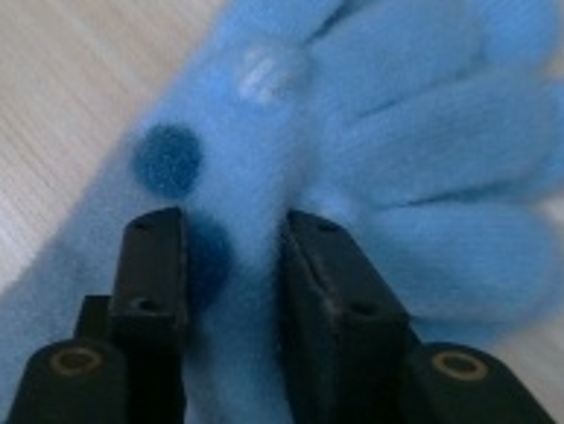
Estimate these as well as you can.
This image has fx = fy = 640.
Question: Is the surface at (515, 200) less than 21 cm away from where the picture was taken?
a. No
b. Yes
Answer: b. Yes

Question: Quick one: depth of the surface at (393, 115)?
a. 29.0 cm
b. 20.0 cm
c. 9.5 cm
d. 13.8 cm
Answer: c. 9.5 cm

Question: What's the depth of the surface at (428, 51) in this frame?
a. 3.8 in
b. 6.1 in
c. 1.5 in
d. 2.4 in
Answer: a. 3.8 in

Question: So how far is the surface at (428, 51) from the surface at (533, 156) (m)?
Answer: 0.024 m

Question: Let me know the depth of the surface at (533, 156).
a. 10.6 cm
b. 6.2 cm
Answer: a. 10.6 cm

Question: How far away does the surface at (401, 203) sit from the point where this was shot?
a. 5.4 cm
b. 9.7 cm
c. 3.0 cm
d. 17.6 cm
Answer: b. 9.7 cm

